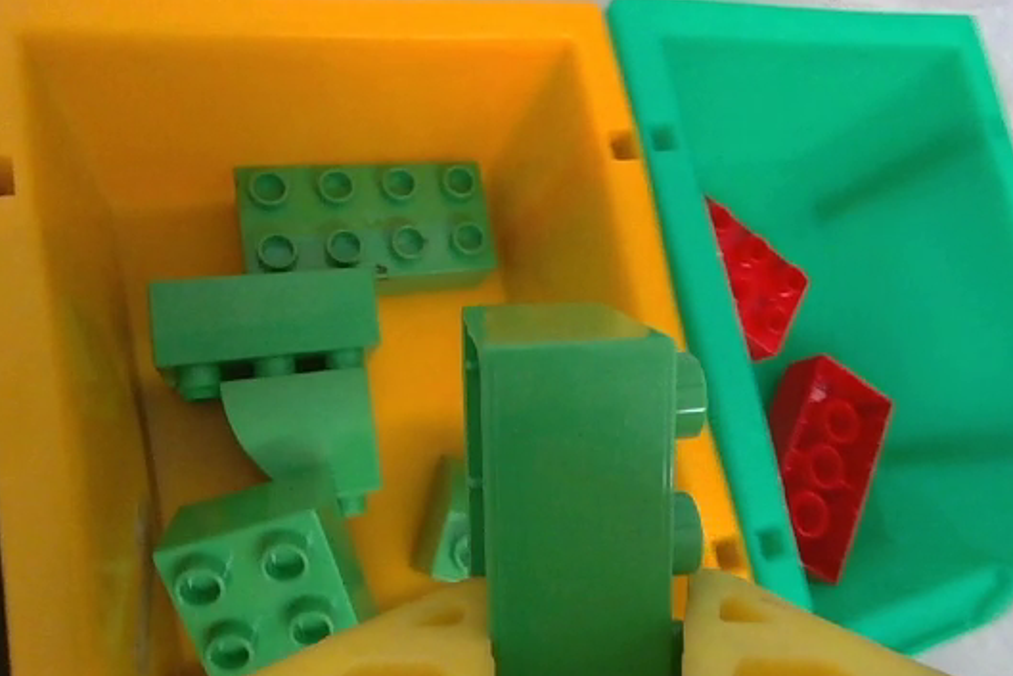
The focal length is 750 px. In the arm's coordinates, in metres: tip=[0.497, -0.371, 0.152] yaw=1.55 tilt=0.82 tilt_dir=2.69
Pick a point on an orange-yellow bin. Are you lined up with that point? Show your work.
Orange-yellow bin: pixel (58, 357)
Where the gripper would land if it went straight down: (589, 623)
Error right in the image ≈ -0.070 m
Error up in the image ≈ 0.038 m
Image right, in the arm's axes = (cos(yaw), sin(yaw)) = (cos(1.55), sin(1.55)) = (0.021, 1.000)
Image up, in the arm's axes = (-sin(yaw), cos(yaw)) = (-1.000, 0.021)
Move = error right × image right + error up × image up = -0.070 × (0.021, 1.000) + 0.038 × (-1.000, 0.021) = (-0.039, -0.069) m
Target = tip + move = (0.497, -0.371) + (-0.039, -0.069) = (0.458, -0.440) m
Length of the move = √((-0.039)² + (-0.069)²) = 0.079 m
Lined up (within 0.02 m)? 0.079 ≥ 0.02, so no
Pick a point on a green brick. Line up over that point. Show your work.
Green brick: pixel (571, 510)
Where the gripper would land if it went straight down: (589, 623)
Error right in the image ≈ -0.011 m
Error up in the image ≈ 0.013 m
Image right, in the arm's axes = (cos(yaw), sin(yaw)) = (cos(1.55), sin(1.55)) = (0.021, 1.000)
Image up, in the arm's axes = (-sin(yaw), cos(yaw)) = (-1.000, 0.021)
Move = error right × image right + error up × image up = -0.011 × (0.021, 1.000) + 0.013 × (-1.000, 0.021) = (-0.013, -0.011) m
Target = tip + move = (0.497, -0.371) + (-0.013, -0.011) = (0.484, -0.382) m
Length of the move = √((-0.013)² + (-0.011)²) = 0.017 m
Lined up to begin with (within 0.02 m)? 0.017 < 0.02, so yes
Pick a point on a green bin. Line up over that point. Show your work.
Green bin: pixel (939, 261)
Where the gripper would land if it went straight down: (589, 623)
Error right in the image ≈ 0.147 m
Error up in the image ≈ 0.093 m
Image right, in the arm's axes = (cos(yaw), sin(yaw)) = (cos(1.55), sin(1.55)) = (0.021, 1.000)
Image up, in the arm's axes = (-sin(yaw), cos(yaw)) = (-1.000, 0.021)
Move = error right × image right + error up × image up = 0.147 × (0.021, 1.000) + 0.093 × (-1.000, 0.021) = (-0.090, 0.149) m
Target = tip + move = (0.497, -0.371) + (-0.090, 0.149) = (0.407, -0.222) m
Length of the move = √((-0.090)² + 0.149²) = 0.174 m
Lined up to begin with (within 0.02 m)? 0.174 ≥ 0.02, so no
